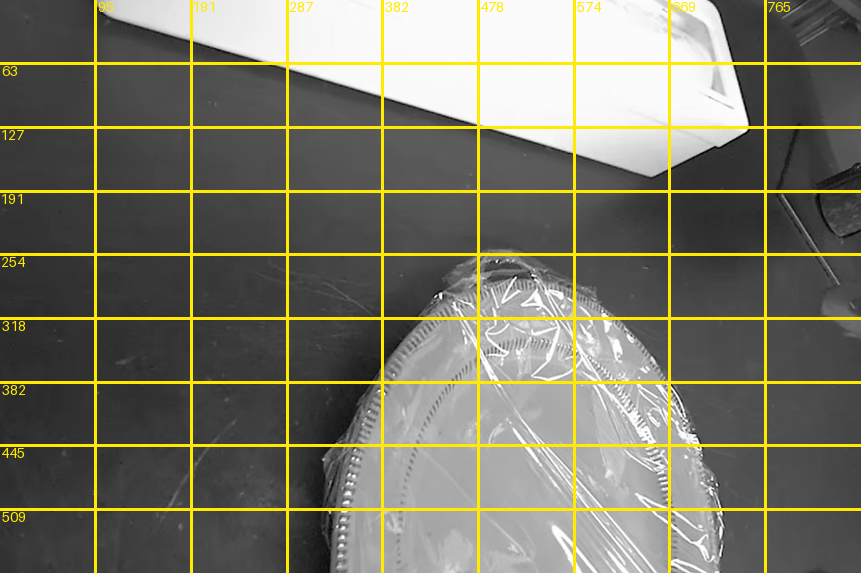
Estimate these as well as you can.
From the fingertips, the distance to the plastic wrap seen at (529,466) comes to 18.1 centimetres.
